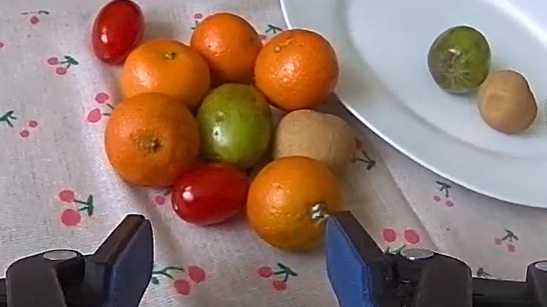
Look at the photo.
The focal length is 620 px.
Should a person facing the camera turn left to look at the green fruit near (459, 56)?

yes

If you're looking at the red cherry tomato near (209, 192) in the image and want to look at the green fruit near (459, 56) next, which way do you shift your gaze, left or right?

right

